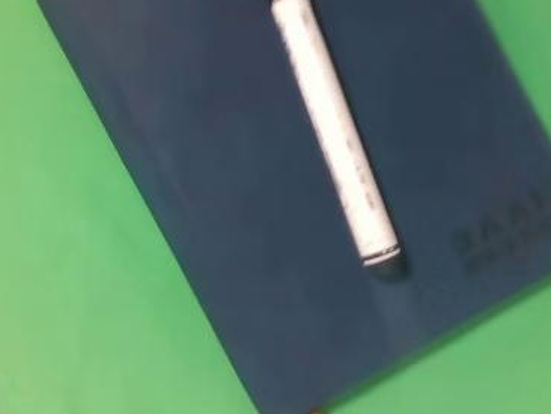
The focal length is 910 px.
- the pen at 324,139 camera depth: 0.367 meters
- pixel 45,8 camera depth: 0.374 meters
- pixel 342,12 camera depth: 0.373 meters
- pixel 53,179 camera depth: 0.387 meters
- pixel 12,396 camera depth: 0.387 meters
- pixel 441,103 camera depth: 0.374 meters
